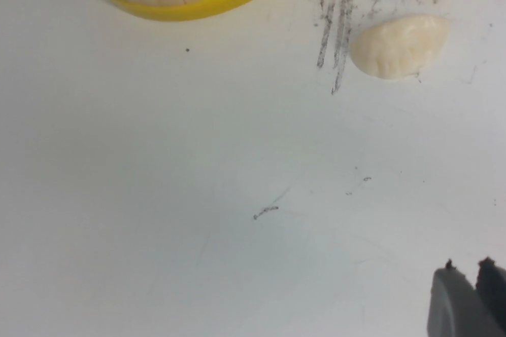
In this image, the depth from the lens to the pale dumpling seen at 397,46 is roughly 9.9 inches.
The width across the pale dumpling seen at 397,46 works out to 1.2 inches.
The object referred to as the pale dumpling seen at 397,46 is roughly 2.1 inches long.
